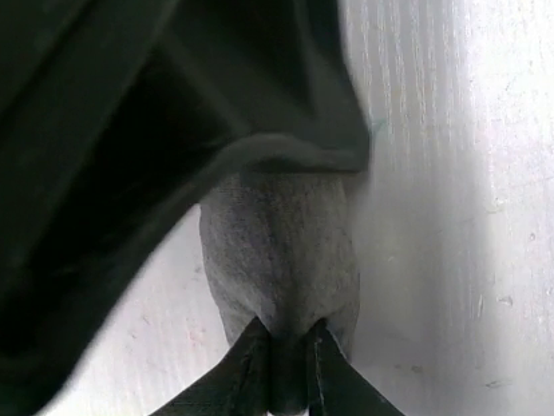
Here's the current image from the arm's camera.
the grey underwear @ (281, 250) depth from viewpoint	12.3 cm
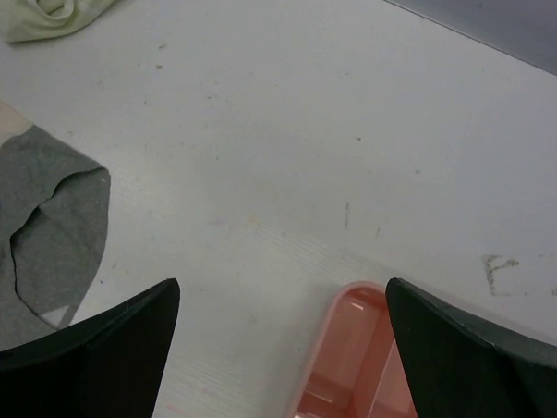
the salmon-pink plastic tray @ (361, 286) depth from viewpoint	36.0 cm
